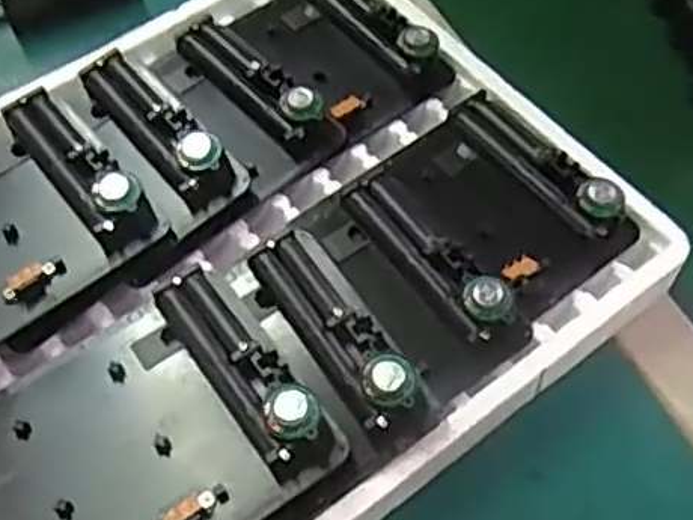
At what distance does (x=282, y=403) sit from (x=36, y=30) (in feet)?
1.094

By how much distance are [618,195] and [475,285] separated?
8.5cm

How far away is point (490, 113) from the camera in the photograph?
1.454 feet

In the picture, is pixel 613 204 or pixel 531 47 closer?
pixel 613 204

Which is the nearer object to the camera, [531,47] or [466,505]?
[466,505]

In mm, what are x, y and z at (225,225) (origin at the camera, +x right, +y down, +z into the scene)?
(-59, -17, 420)

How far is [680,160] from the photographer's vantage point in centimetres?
49.4

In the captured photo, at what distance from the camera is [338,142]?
44.3 centimetres

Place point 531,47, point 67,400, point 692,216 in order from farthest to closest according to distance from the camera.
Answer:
point 531,47 > point 692,216 > point 67,400

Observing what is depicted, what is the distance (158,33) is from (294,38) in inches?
2.96

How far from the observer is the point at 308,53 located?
48.1 centimetres

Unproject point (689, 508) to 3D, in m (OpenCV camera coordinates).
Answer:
(0.142, 0.103, 0.363)

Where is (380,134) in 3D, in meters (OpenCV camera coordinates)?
(0.018, -0.065, 0.457)

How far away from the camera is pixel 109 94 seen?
1.453ft

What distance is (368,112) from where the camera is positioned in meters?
0.459

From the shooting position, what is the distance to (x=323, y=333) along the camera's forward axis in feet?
1.198

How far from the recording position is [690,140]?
0.504 metres

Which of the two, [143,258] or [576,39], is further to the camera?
[576,39]

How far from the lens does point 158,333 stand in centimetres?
37.8

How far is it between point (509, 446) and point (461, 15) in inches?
11.24

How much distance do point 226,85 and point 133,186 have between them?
95 millimetres

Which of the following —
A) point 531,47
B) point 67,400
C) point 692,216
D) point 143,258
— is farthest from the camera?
point 531,47

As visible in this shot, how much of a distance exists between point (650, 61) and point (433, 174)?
197 millimetres
